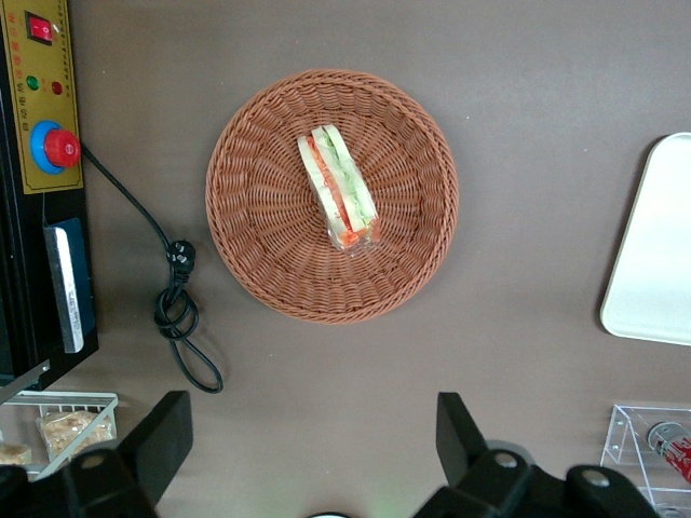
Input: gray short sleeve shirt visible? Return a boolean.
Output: false
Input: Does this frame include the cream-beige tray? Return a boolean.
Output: true
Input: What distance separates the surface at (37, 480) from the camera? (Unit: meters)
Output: 0.107 meters
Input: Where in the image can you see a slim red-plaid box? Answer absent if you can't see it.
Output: absent
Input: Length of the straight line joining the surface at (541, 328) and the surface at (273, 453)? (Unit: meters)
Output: 0.434 meters
